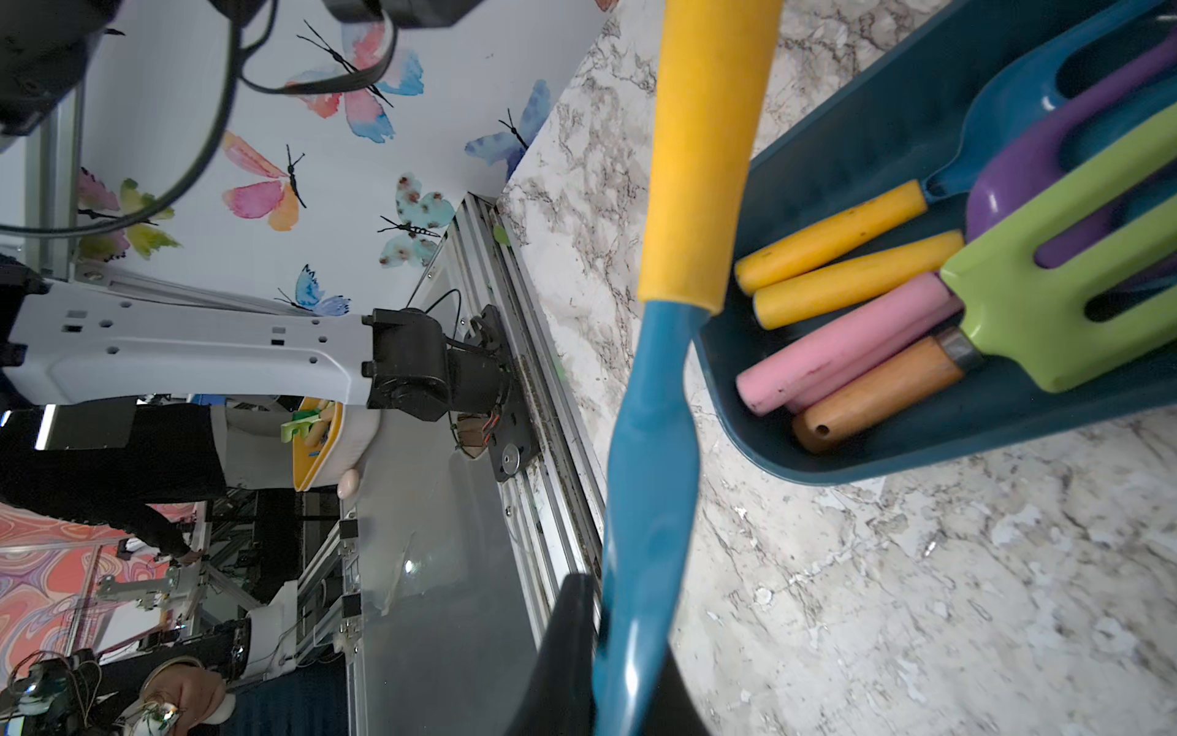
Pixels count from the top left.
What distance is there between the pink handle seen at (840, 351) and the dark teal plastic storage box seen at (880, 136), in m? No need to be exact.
Around 0.11 m, point to point.
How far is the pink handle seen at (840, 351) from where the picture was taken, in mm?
Roughly 206 mm.
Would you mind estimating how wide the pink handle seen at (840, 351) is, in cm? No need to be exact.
Looks like 3 cm.
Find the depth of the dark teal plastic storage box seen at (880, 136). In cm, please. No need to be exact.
22 cm or so.
